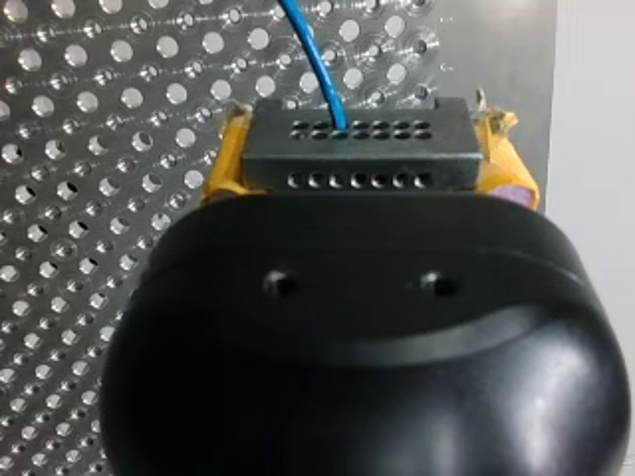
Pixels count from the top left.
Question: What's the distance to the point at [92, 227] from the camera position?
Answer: 30.2 cm

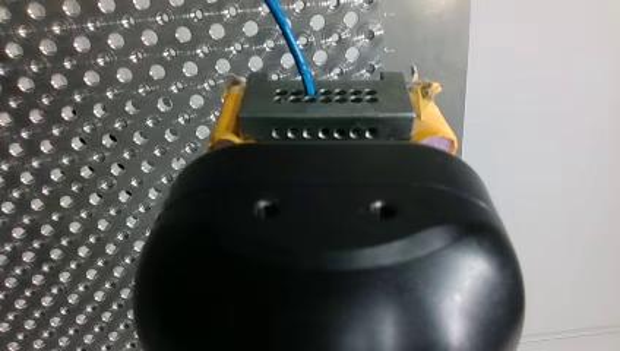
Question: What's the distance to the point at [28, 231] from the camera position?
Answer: 31.3 cm

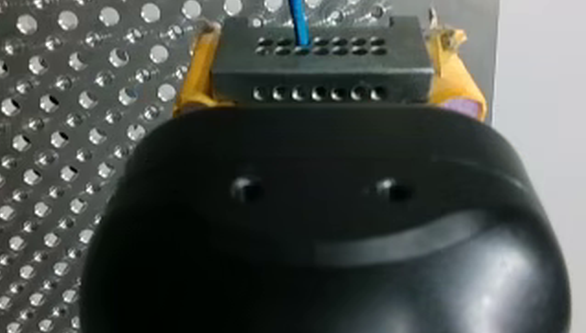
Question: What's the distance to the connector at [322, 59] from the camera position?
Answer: 12.0 cm

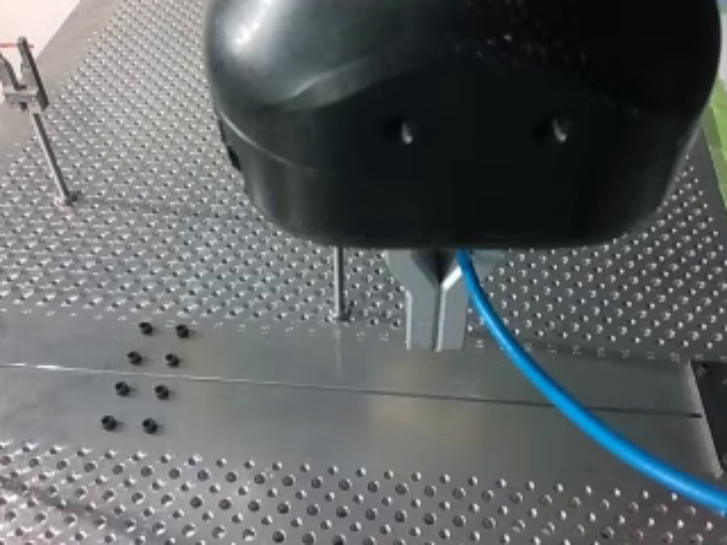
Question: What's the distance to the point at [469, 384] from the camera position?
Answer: 54.3 cm

